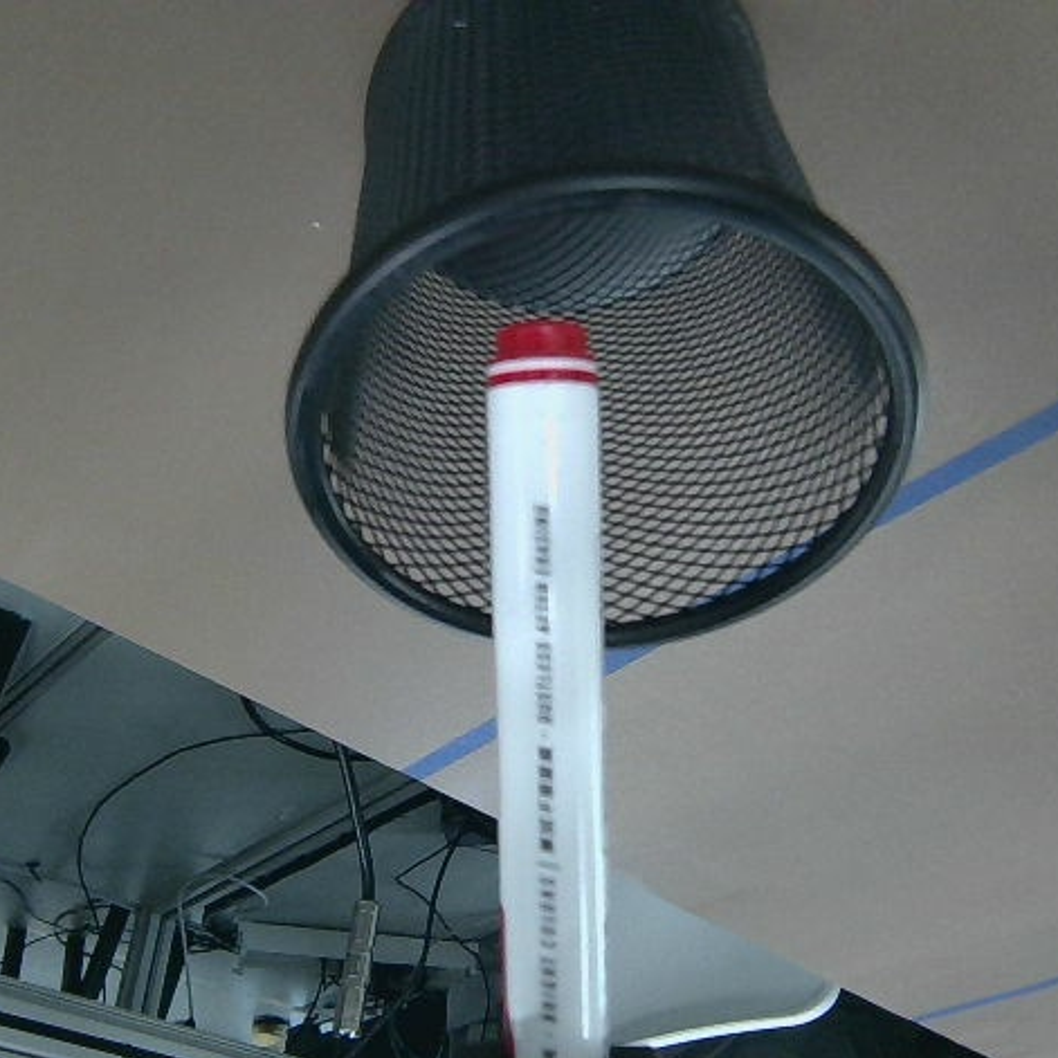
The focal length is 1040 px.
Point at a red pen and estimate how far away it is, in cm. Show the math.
Pixel: (544, 677)
Edges: (498, 701), (603, 699)
Span in pixels = √((603 - 498)² + (701 - 699)²) = 105 px
True span ≈ 1.2 cm
Depth = focal length × true span / span in pixels = 1040 × 1.2 / 105 = 11.9 cm
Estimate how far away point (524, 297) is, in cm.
23.8
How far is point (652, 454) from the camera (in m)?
0.205
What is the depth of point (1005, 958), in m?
0.571
